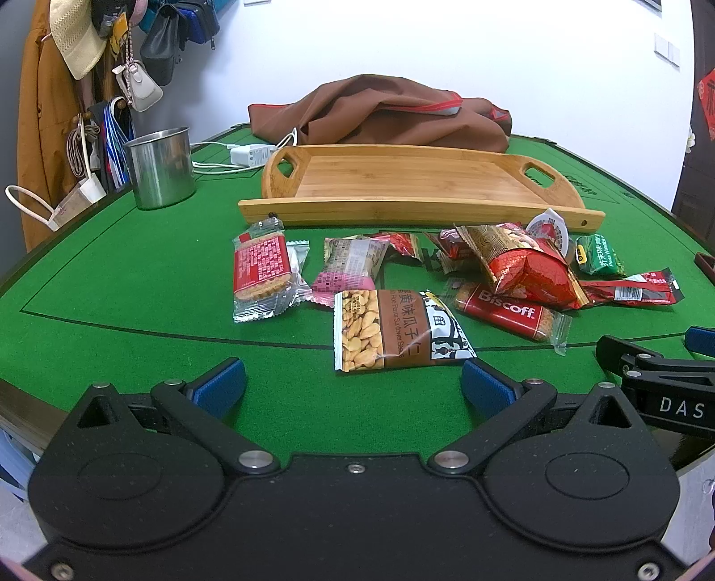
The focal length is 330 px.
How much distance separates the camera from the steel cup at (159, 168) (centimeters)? 33.7 centimeters
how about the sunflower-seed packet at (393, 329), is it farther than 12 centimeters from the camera yes
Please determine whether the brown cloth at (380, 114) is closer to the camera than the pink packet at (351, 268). no
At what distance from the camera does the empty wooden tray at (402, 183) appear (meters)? 0.373 meters
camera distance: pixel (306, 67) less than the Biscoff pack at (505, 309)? no
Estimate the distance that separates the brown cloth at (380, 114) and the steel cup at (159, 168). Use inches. 13.3 inches
